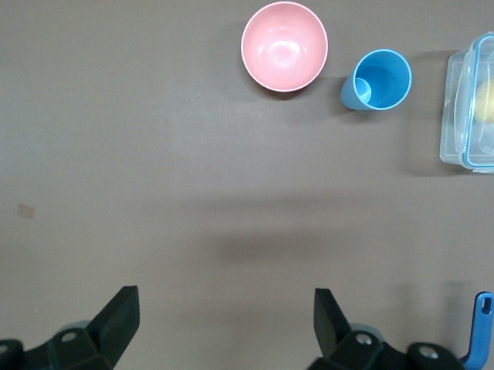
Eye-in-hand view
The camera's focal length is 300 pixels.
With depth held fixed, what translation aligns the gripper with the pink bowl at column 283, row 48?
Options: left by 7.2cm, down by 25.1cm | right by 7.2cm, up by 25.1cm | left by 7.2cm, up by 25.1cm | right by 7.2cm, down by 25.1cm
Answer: right by 7.2cm, up by 25.1cm
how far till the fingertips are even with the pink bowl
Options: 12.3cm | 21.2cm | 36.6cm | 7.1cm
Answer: 36.6cm
